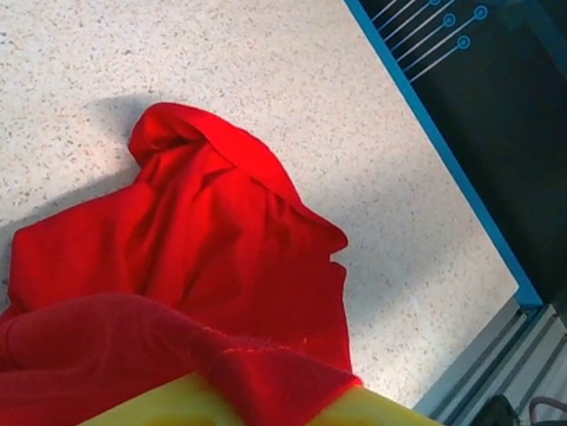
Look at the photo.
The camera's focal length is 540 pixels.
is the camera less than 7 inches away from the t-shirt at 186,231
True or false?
False.
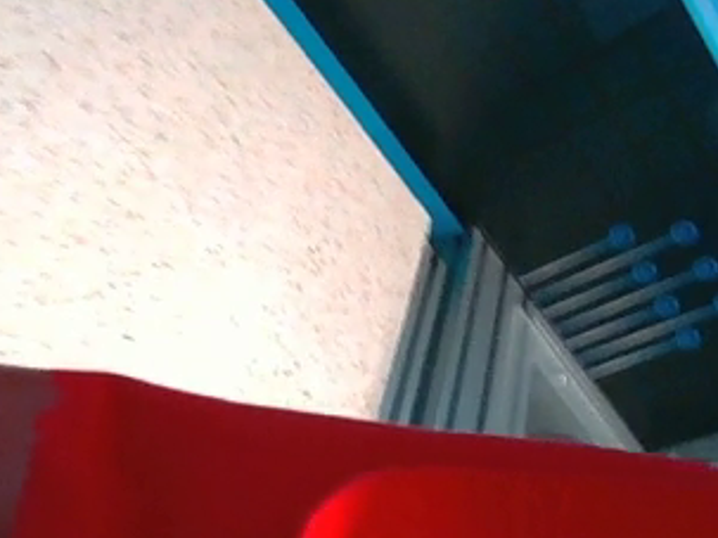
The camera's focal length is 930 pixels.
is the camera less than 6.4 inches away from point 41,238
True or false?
False.
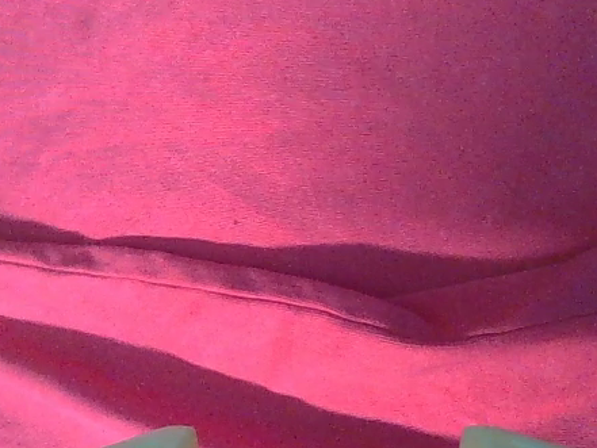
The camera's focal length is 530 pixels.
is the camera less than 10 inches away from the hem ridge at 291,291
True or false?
True.
